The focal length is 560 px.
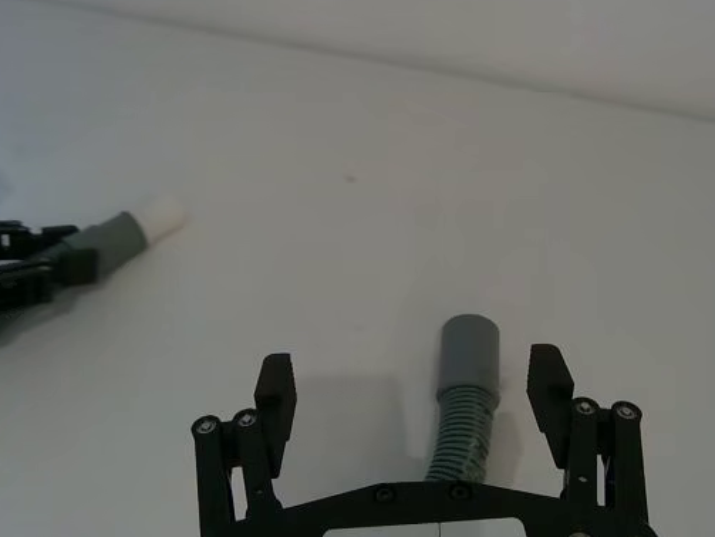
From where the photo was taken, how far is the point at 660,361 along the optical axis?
0.294m

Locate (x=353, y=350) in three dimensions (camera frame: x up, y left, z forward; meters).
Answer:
(-0.042, 0.002, 0.287)

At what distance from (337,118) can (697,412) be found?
1.035 feet

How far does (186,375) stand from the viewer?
0.286 m

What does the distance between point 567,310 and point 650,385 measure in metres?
0.058

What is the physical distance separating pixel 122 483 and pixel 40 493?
0.033 m

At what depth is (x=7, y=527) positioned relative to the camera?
235 mm

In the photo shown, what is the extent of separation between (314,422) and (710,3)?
0.425 m

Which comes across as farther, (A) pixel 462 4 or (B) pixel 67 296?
(A) pixel 462 4

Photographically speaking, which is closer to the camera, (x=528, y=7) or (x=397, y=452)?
(x=397, y=452)

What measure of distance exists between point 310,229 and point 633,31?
31.9cm

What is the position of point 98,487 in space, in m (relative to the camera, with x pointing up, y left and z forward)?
(-0.093, 0.109, 0.245)

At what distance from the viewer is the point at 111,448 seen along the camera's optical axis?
0.849 feet

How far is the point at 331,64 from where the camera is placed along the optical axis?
0.500 metres

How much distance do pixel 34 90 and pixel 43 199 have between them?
0.455 ft

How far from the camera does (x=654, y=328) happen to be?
1.007 feet

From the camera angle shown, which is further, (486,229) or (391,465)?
(486,229)

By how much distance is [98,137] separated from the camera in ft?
1.413

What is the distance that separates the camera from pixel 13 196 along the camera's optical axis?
39.5cm

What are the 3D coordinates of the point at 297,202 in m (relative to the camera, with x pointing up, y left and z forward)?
(0.044, 0.039, 0.372)

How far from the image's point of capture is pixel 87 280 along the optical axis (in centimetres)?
31.2
